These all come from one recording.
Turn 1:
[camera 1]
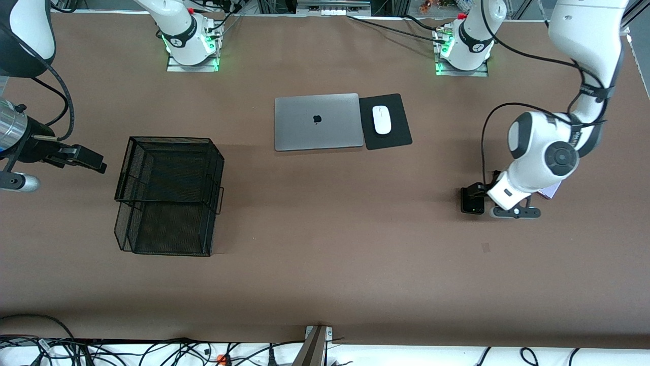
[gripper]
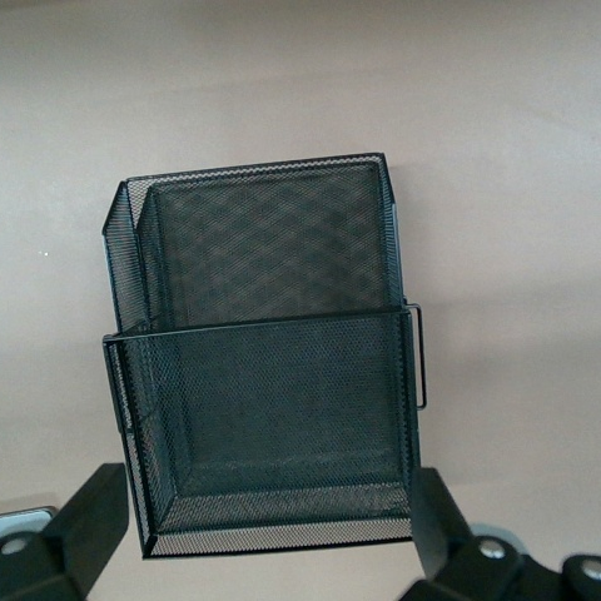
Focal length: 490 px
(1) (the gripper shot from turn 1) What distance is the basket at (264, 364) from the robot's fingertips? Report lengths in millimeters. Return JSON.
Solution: {"result_mm": 381}
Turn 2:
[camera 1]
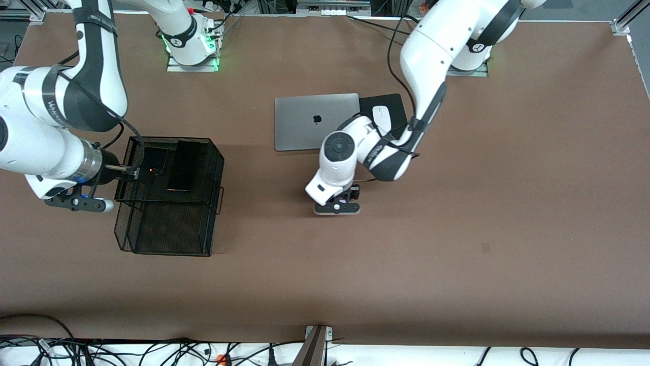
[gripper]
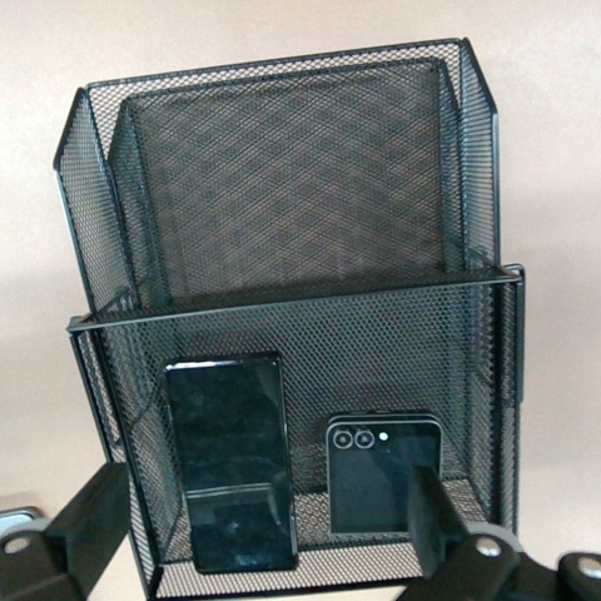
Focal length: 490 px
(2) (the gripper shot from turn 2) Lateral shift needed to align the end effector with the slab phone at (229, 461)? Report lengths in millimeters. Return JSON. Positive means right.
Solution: {"right_mm": -38}
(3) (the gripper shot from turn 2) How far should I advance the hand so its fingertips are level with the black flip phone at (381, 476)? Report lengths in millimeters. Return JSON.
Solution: {"result_mm": 132}
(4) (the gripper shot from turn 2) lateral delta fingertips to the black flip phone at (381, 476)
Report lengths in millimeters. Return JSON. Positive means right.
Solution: {"right_mm": 59}
